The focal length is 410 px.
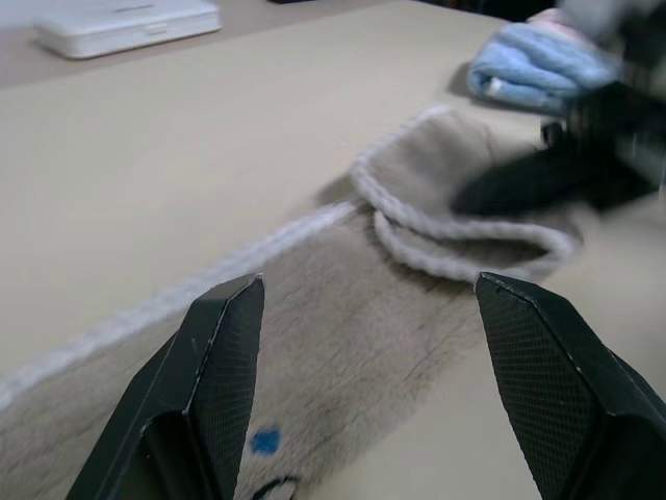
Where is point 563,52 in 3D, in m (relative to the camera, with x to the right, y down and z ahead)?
(0.216, -0.187, 0.382)

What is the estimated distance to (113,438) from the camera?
56mm

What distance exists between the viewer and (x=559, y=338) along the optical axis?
0.068 m

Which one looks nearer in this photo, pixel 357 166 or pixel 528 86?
pixel 357 166

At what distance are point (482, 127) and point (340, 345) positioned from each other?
0.164 metres

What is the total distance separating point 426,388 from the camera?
0.155 metres

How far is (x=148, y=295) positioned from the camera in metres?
0.180

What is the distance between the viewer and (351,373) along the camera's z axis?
15.7 cm

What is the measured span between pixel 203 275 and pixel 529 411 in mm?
150

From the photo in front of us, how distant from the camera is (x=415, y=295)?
0.188 metres

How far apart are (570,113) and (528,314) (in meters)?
0.172

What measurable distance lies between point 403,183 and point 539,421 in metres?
0.176

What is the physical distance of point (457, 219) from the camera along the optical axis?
0.212 m

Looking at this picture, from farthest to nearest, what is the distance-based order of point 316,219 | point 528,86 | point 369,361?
point 528,86 > point 316,219 > point 369,361

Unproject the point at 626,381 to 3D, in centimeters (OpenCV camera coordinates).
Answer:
(4.4, 2.0, 6.1)

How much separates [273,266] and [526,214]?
0.128m

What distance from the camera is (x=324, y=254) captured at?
0.673 ft

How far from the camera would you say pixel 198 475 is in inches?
2.44

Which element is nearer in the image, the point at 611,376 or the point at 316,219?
the point at 611,376

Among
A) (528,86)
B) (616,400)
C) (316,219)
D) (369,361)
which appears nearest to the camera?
(616,400)

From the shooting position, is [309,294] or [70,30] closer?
[309,294]

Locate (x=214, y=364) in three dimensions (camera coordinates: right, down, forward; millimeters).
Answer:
(-19, 19, 68)

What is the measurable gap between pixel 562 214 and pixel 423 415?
145 mm
